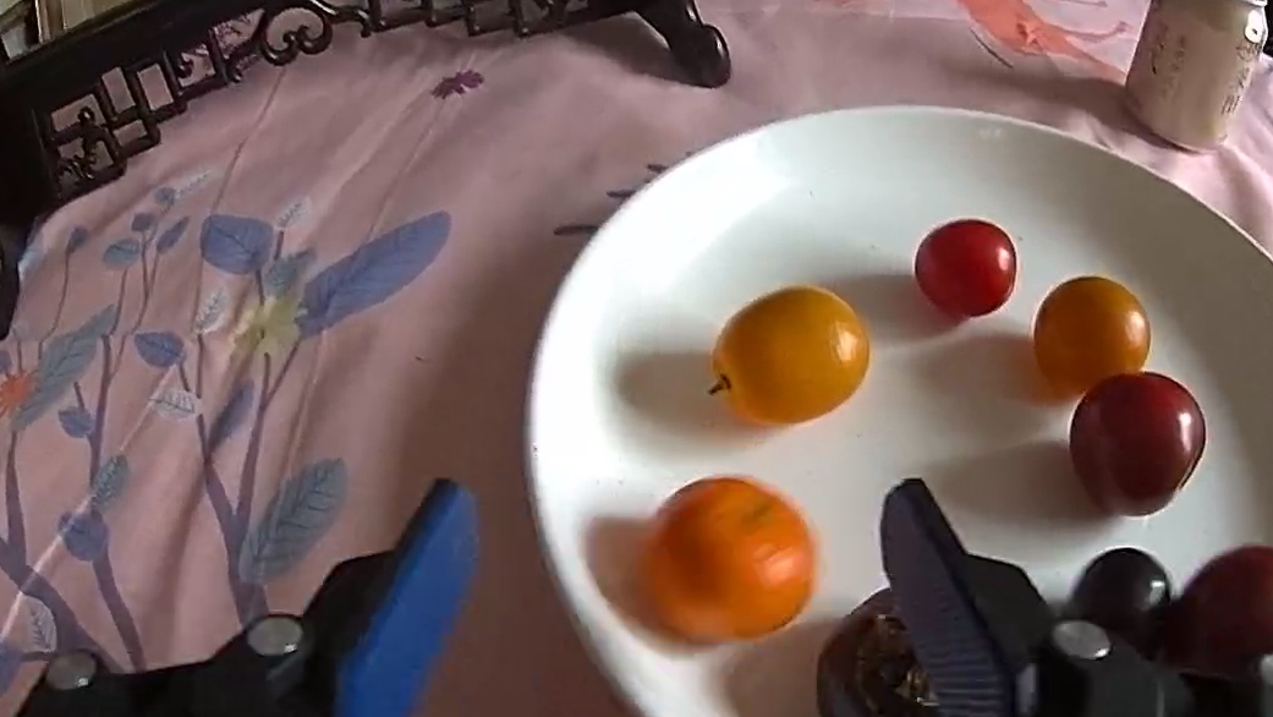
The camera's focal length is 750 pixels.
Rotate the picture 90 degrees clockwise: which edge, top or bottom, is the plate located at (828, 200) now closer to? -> bottom
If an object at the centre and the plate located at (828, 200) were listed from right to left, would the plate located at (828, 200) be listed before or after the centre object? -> before
